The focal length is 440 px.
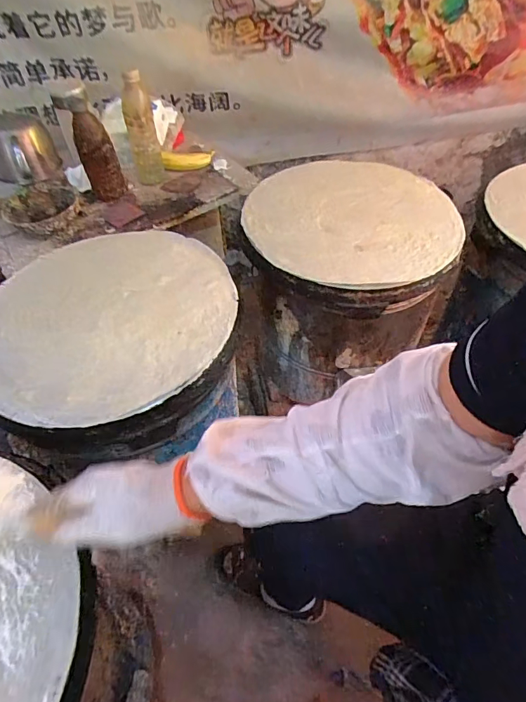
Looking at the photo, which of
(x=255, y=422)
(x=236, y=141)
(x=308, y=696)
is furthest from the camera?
(x=236, y=141)

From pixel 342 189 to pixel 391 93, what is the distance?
22.64 inches

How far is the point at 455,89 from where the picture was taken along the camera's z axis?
1245mm

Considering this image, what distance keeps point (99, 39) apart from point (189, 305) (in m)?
0.821

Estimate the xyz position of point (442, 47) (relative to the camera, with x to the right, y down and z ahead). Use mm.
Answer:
(481, -813, 1170)

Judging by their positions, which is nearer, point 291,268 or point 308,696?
point 291,268

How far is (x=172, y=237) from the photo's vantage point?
2.491 feet

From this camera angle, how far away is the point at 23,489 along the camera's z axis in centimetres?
48.1

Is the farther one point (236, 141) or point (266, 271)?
point (236, 141)

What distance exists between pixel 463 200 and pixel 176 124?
1040 mm

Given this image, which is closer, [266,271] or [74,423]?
[74,423]

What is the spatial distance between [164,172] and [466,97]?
0.909 meters

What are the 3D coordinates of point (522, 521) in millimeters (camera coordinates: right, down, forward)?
(139, 91, 237)

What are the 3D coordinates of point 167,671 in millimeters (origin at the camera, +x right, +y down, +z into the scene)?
(-203, 681, 937)

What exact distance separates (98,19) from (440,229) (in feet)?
2.971

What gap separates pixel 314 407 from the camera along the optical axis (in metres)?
0.395

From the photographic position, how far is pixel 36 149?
0.948 metres

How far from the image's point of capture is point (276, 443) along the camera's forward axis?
1.218ft

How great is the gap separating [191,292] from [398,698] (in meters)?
0.589

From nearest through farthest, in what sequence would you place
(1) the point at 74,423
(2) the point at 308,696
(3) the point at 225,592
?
(1) the point at 74,423 < (2) the point at 308,696 < (3) the point at 225,592

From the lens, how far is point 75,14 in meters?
0.973

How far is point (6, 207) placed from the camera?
2.945 feet

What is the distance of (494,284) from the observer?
843 mm
